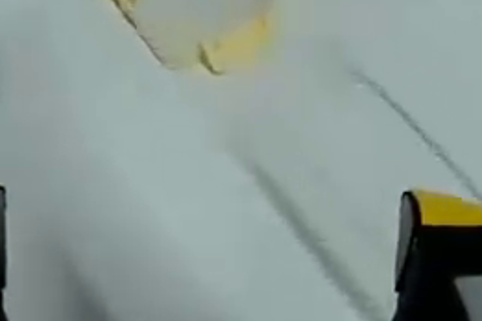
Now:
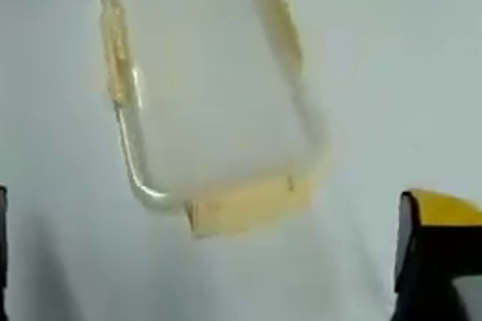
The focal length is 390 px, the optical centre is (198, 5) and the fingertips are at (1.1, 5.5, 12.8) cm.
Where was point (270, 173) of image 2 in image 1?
[244, 22]
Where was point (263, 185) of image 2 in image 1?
[243, 26]
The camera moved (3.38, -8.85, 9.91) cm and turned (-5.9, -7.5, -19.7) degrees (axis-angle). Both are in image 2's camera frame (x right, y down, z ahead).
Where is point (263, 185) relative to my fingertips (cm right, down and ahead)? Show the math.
In image 1: (243, 26)
Lens distortion: too large to triangulate
Estimated depth ≈ 18.7 cm
Right of the camera ≈ 3.4 cm
Down from the camera ≈ 9.4 cm
Offset = (right, down, depth) − fingertips = (3.4, 9.4, 18.7) − (1.1, 5.5, 12.8) = (2.3, 3.9, 5.9) cm
Would closing now pinch that exact spot? no
